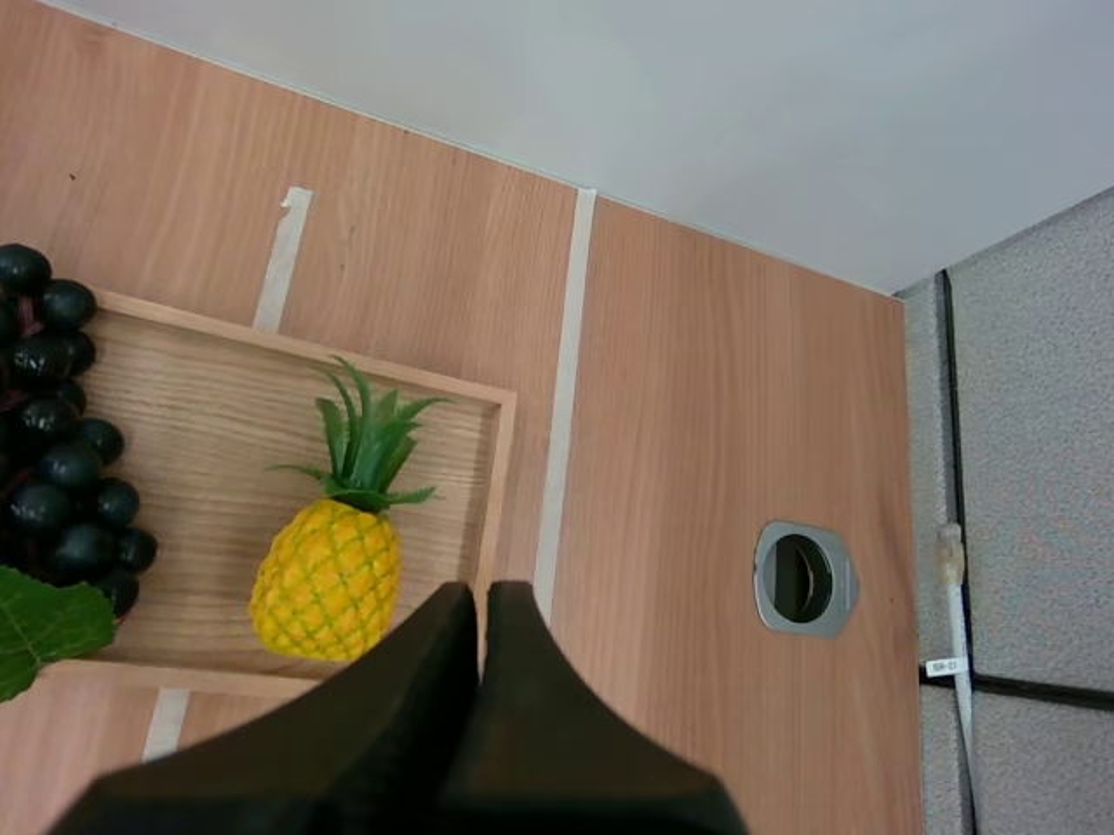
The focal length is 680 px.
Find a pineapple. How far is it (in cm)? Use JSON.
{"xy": [331, 573], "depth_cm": 26.7}
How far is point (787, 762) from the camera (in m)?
0.40
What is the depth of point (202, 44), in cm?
35.2
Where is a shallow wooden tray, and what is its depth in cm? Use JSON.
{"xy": [211, 399], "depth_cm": 31.7}
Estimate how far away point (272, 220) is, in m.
0.36
